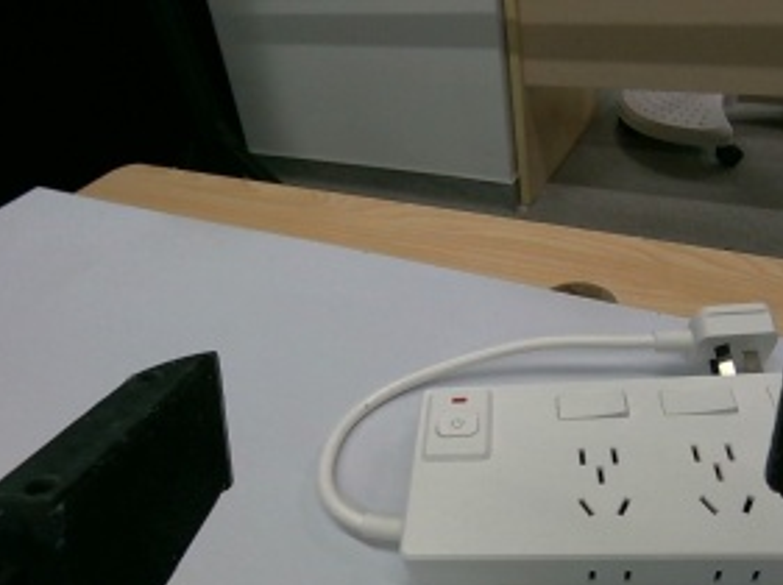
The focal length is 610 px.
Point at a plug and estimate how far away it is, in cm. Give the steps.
Position in the image: (734, 332)
Endpoints: (695, 339), (776, 339)
Apparent size = 776 − 695 = 81 px
True size ≈ 3.6 cm
Distance = focal length × true size / apparent size = 610 × 3.6 / 81 = 27.1 cm
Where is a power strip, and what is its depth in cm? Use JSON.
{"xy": [586, 486], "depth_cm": 23.5}
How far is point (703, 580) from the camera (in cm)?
21.8
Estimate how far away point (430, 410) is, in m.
0.27
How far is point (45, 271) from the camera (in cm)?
47.9
